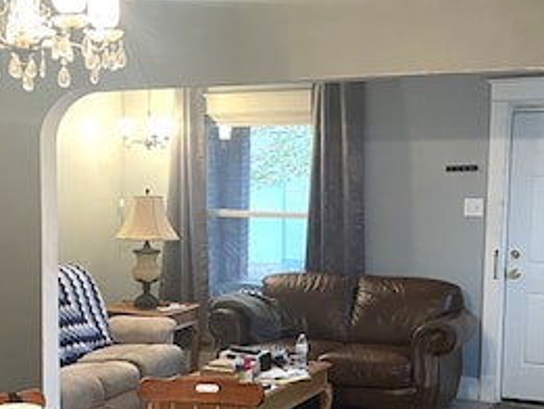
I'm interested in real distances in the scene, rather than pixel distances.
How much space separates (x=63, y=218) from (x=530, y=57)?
14.3 feet

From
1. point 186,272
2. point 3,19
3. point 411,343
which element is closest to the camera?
point 3,19

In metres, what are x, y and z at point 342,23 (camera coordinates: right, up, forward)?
(0.27, 0.70, 4.15)

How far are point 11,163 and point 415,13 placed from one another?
1946 mm

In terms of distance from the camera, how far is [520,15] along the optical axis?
154 inches

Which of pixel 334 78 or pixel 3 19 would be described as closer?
pixel 3 19

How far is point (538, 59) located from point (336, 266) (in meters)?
3.65

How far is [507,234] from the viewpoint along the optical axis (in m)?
7.11

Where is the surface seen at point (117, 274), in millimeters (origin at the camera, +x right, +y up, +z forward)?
(-1215, -548, 8062)

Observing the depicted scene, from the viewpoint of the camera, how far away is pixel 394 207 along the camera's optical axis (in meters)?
7.37

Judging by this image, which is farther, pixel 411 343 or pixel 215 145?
pixel 215 145

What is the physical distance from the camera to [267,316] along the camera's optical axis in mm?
6914

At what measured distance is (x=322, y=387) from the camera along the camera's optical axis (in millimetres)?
5930

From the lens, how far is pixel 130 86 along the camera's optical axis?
452 centimetres

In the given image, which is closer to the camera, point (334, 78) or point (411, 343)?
point (334, 78)

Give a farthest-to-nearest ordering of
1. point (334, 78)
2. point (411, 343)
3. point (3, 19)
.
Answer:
point (411, 343), point (334, 78), point (3, 19)

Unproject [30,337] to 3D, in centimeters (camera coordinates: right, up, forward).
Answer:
(-113, -62, 474)

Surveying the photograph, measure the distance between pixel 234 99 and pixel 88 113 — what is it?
109 cm

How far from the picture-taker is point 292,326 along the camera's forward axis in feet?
23.3

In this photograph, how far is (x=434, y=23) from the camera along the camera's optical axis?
158 inches

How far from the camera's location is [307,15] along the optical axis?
4.20m

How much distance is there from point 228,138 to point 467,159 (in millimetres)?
1780

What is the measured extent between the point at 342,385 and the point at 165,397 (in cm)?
288
